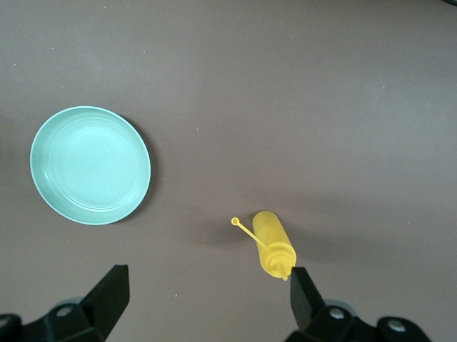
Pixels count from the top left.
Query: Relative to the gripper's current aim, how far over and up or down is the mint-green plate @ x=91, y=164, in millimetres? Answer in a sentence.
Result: It needs 225 mm to the left and 37 mm up.
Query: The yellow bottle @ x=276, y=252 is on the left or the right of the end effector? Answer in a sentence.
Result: The answer is right.
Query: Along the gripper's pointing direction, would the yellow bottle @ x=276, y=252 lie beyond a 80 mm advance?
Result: yes
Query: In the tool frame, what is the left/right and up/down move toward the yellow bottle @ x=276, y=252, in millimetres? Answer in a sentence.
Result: To line the gripper up with the yellow bottle @ x=276, y=252 in its own frame, it should move 70 mm to the right and 60 mm down.
